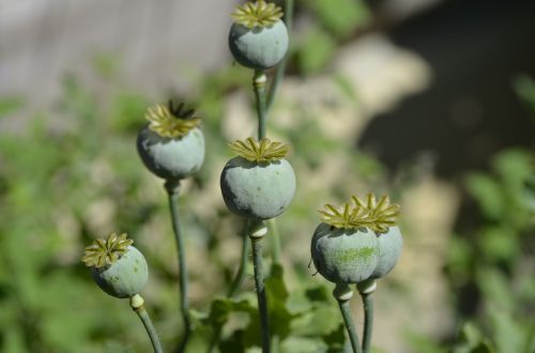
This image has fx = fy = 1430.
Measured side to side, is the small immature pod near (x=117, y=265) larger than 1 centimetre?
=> yes
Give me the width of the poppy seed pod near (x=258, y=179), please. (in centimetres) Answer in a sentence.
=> The span of the poppy seed pod near (x=258, y=179) from edge to edge is 3.9 centimetres.
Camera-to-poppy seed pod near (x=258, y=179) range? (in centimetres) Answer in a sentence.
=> Looking through the camera, the poppy seed pod near (x=258, y=179) is about 75.7 centimetres away.
